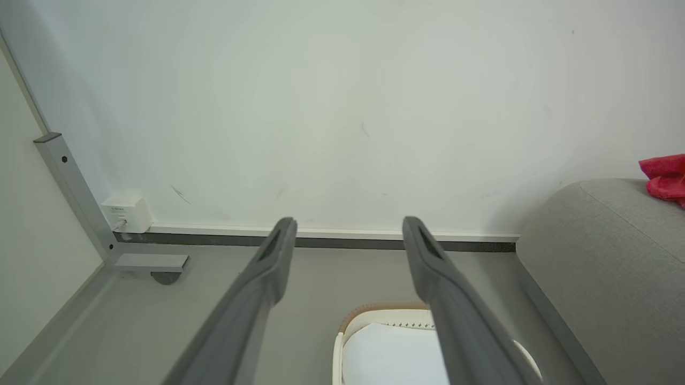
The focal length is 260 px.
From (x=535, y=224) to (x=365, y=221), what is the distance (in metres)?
0.422

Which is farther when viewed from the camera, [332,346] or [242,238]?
[242,238]

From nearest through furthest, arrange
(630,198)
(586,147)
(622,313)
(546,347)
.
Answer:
(622,313)
(630,198)
(546,347)
(586,147)

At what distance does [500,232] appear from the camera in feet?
2.617

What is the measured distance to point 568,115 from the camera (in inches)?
23.52

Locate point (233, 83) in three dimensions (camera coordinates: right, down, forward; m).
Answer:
(-0.233, -0.259, 0.550)

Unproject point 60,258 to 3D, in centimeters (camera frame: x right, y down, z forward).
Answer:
(-57.0, 10.8, 49.6)

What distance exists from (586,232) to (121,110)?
1.015 m

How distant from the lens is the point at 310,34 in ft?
1.657

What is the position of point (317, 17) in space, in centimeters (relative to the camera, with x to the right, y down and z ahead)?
(-4.9, -35.8, 49.0)

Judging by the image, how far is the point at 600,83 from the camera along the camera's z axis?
556 millimetres

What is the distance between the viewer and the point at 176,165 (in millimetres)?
650

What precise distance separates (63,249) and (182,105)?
15.15 inches

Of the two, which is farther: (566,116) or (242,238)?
(242,238)

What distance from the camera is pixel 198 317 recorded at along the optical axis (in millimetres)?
593

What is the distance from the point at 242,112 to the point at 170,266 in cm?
40.4

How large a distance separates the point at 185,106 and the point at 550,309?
3.054ft

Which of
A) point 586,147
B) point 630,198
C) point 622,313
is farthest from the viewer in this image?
point 586,147

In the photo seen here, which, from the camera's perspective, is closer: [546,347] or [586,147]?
[546,347]

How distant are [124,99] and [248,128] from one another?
10.80 inches

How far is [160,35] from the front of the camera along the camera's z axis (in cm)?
49.7

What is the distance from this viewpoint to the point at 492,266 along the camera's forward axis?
2.568 feet

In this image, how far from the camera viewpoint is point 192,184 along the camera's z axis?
26.78 inches
